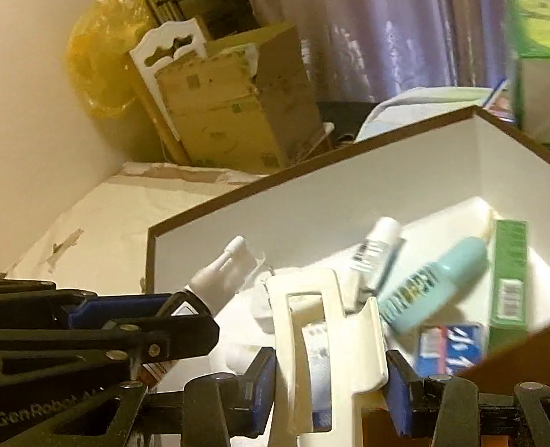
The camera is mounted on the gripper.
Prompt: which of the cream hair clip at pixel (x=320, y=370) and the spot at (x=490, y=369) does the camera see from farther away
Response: The spot at (x=490, y=369)

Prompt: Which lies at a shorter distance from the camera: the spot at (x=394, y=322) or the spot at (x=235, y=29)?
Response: The spot at (x=394, y=322)

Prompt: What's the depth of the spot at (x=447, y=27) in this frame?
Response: Roughly 1274 millimeters

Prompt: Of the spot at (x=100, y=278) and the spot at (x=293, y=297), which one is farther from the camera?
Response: The spot at (x=100, y=278)

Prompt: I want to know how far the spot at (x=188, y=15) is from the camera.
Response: Roughly 1568 millimeters

